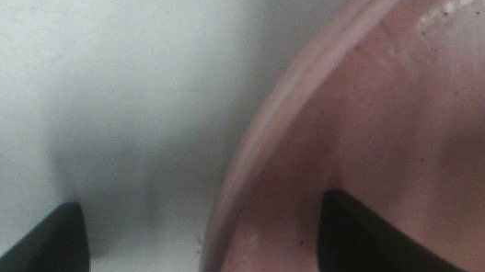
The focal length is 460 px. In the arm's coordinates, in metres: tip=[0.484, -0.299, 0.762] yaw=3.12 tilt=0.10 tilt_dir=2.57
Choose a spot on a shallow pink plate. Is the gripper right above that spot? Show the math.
Shallow pink plate: at (374, 115)
Where the gripper would land: (191, 225)
Error right in the picture ≈ 0.044 m
Error up in the picture ≈ 0.031 m
Picture right, in the arm's axes = (cos(yaw), sin(yaw)) = (cos(3.12), sin(3.12)) = (-1.000, 0.022)
Picture up, in the arm's axes = (-sin(yaw), cos(yaw)) = (-0.022, -1.000)
Move = error right × picture right + error up × picture up = 0.044 × (-1.000, 0.022) + 0.031 × (-0.022, -1.000) = (-0.045, -0.030) m
New position = tip + move = (0.484, -0.299) + (-0.045, -0.030) = (0.439, -0.329) m
Length of the move = √((-0.045)² + (-0.030)²) = 0.054 m
Lined up (within 0.02 m)? 0.054 ≥ 0.02, so no
